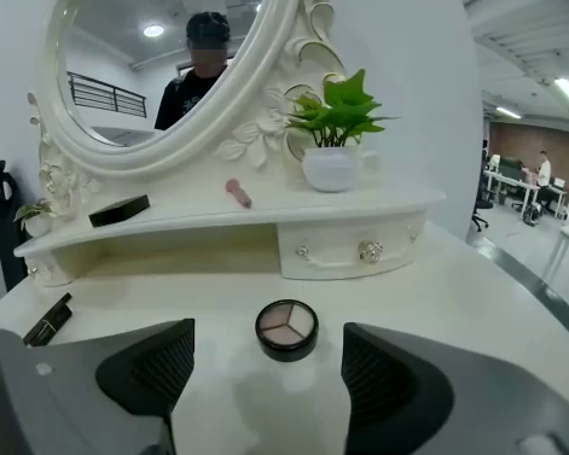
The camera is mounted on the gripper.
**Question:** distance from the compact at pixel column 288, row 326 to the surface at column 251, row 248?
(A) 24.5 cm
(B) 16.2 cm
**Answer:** B

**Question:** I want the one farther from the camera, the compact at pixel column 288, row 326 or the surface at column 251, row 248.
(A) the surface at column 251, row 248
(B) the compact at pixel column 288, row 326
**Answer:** A

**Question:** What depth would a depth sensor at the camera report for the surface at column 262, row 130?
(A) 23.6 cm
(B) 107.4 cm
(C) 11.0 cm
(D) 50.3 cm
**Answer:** A

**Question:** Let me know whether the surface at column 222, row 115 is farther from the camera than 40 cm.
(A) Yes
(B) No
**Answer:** B

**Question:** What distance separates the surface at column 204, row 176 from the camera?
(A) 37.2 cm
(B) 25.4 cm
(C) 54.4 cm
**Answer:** B

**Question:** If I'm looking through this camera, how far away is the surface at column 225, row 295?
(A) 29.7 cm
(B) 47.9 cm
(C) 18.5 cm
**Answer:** C

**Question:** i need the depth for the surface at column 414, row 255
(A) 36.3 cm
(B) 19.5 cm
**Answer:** B

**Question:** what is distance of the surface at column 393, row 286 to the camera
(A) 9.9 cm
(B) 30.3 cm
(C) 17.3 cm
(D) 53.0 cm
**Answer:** C

